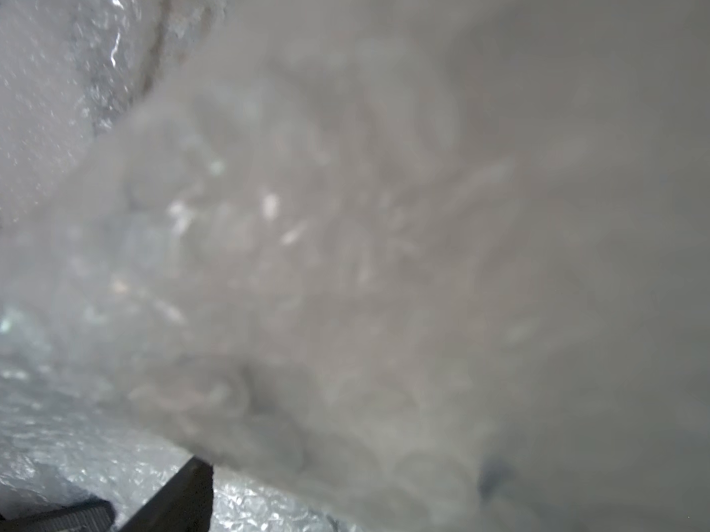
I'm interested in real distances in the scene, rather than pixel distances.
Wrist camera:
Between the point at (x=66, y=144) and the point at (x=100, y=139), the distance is 1.6 inches.
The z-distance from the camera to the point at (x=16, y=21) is 7.8 inches.
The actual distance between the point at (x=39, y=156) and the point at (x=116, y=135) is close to 3.8 inches.
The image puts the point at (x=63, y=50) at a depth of 7.1 inches.
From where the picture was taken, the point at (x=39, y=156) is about 8.5 inches away.
